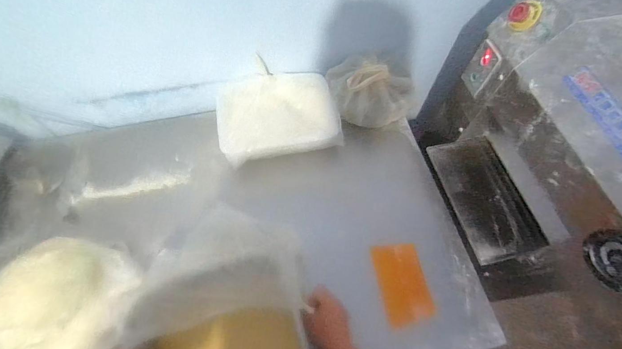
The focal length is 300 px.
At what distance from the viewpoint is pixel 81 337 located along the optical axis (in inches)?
24.04

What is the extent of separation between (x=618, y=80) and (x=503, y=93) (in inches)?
7.76

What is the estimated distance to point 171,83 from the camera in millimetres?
885

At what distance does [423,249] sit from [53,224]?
0.946 metres

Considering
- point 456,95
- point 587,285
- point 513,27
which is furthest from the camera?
point 456,95

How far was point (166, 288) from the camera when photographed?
0.560m

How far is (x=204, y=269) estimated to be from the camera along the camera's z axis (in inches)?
22.61

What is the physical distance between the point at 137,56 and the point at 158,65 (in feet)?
0.178

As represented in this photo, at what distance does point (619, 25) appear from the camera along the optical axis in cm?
57.7

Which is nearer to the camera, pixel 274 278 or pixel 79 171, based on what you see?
pixel 274 278

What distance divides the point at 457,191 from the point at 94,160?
1014 mm

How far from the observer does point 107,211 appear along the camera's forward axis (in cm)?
79.4

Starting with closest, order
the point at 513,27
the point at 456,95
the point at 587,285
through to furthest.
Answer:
the point at 587,285, the point at 513,27, the point at 456,95

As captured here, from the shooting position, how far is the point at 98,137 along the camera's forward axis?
879mm

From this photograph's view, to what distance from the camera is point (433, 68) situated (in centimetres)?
102.3

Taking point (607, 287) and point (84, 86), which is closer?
point (607, 287)

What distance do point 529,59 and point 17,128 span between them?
49.47 inches

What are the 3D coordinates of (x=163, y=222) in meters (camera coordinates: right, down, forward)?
(-0.369, 0.120, 0.766)

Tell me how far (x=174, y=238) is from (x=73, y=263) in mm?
196

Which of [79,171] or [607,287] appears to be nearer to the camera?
[607,287]

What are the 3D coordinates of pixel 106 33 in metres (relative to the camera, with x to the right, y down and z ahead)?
(-0.527, -0.365, 0.794)

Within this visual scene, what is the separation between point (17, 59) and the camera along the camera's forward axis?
75.7cm

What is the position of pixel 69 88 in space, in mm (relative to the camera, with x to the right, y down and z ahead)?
(-635, -228, 810)
